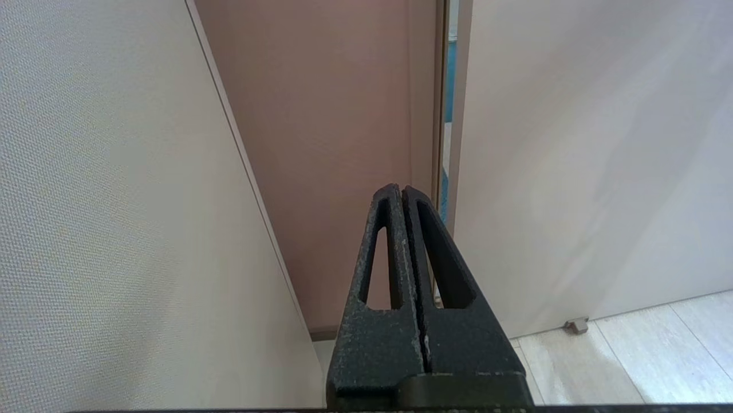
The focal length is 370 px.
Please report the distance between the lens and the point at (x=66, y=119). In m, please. 0.20 m
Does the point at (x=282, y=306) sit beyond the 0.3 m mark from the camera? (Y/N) Y
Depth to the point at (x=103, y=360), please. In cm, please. 20 cm
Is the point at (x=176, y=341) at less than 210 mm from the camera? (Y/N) N
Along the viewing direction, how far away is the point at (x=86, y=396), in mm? 190 mm
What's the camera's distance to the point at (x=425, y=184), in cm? 67 cm
